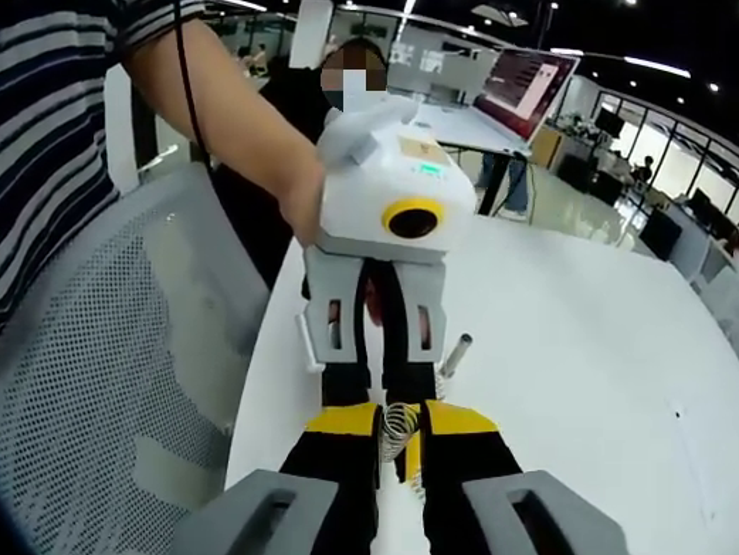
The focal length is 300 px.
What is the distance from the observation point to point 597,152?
338.0cm

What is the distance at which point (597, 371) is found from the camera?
1.003 feet

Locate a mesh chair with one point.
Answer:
(111, 349)

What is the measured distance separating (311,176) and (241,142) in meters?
0.063

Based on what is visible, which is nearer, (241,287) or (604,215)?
(241,287)

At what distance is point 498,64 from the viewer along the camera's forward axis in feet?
2.102

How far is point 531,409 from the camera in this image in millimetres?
262

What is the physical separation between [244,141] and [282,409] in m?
0.221

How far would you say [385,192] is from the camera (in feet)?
0.387

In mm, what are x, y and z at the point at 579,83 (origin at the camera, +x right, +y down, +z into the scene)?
(3811, -3638, 3670)

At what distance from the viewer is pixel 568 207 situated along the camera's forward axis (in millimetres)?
2995

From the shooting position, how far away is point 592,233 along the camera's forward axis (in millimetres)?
2581

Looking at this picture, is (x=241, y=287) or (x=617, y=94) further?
(x=617, y=94)

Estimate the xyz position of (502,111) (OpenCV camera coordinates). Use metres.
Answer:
(0.316, -0.404, 0.596)

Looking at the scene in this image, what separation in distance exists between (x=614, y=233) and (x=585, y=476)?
3.857m

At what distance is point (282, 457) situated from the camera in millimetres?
206

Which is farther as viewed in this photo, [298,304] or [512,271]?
[512,271]

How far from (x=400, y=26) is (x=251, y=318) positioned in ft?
17.179
